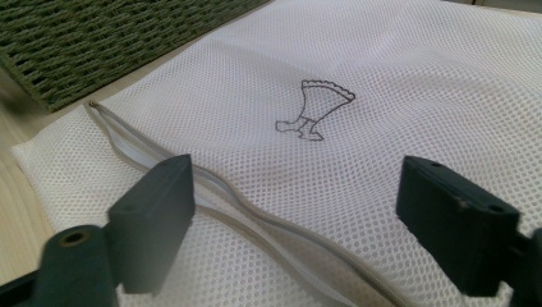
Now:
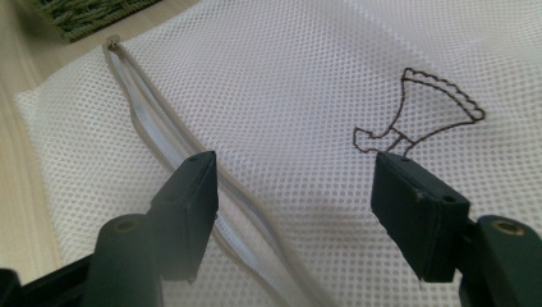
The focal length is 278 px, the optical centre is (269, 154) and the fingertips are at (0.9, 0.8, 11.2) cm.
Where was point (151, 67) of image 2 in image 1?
[123, 112]
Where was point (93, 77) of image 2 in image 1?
[76, 125]
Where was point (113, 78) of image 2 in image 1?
[93, 122]
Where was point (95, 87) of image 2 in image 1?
[77, 132]
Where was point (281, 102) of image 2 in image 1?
[223, 117]
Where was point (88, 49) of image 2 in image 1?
[71, 109]
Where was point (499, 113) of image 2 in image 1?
[362, 93]
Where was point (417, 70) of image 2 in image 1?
[309, 80]
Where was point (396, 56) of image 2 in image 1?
[295, 75]
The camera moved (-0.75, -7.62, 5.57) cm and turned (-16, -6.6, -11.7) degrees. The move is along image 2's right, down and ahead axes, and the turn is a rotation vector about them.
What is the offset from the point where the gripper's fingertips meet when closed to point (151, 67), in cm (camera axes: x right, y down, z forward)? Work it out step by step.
Match in image 1: (123, 112)
Lens distortion: small
With the camera's turn undone = (123, 112) rotated by (16, 6.6, 11.7) degrees = (169, 4)
Shift in y = 4 - 67 = -63 px
Pixels from centre = 4 - 154 = -150 px
Depth = (focal length * move down - pixels from centre * move ahead) / shift = (278 * (-7.62) - (-150) * 5.57) / (-63) = (-2118.36 - (-835.5)) / (-63) = -1282.86 / (-63) = 20.4 cm
Right of the camera = (x - centre x) * depth / focal length = (151 - 269) * 20.4 / 278 = -8.7 cm
Down from the camera = (y - centre y) * depth / focal length = (67 - 154) * 20.4 / 278 = -6.4 cm
Offset = (right, down, depth) - fingertips = (-8.7, -6.4, 20.4) - (0.9, 0.8, 11.2) = (-9.6, -7.2, 9.2) cm
Would the fingertips close on that exact spot? no
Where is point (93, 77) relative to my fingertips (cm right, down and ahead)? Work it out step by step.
Match in image 1: (76, 125)
Lens distortion: small
With the camera's turn undone = (76, 125) rotated by (16, 6.6, 11.7) degrees = (123, 10)
Shift in y = 10 - 77 = -67 px
Pixels from centre = 10 - 154 = -144 px
Depth = (focal length * move down - pixels from centre * move ahead) / shift = (278 * (-7.62) - (-144) * 5.57) / (-67) = (-2118.36 - (-802.08)) / (-67) = -1316.28 / (-67) = 19.6 cm
Right of the camera = (x - centre x) * depth / focal length = (93 - 269) * 19.6 / 278 = -12.4 cm
Down from the camera = (y - centre y) * depth / focal length = (77 - 154) * 19.6 / 278 = -5.4 cm
Offset = (right, down, depth) - fingertips = (-12.4, -5.4, 19.6) - (0.9, 0.8, 11.2) = (-13.3, -6.2, 8.4) cm
Would the fingertips close on that exact spot? no
